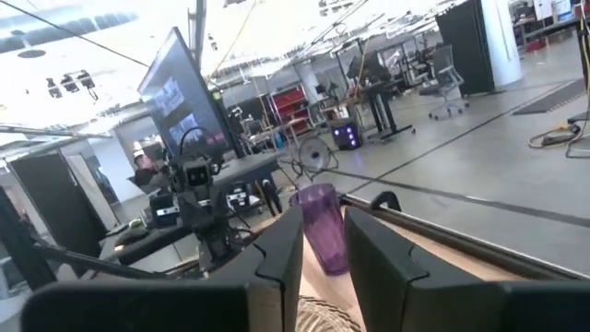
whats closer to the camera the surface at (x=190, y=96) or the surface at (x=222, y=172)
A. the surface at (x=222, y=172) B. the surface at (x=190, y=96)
B. the surface at (x=190, y=96)
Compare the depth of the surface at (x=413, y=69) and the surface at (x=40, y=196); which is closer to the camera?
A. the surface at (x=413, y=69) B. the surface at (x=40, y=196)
B. the surface at (x=40, y=196)
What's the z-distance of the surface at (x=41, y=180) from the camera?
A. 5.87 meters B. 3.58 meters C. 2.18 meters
B. 3.58 meters
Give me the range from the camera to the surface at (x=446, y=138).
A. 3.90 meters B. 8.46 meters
A. 3.90 meters
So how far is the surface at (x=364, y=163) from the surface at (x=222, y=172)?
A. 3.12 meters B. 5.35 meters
A. 3.12 meters
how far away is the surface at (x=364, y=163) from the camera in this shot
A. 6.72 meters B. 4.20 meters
B. 4.20 meters
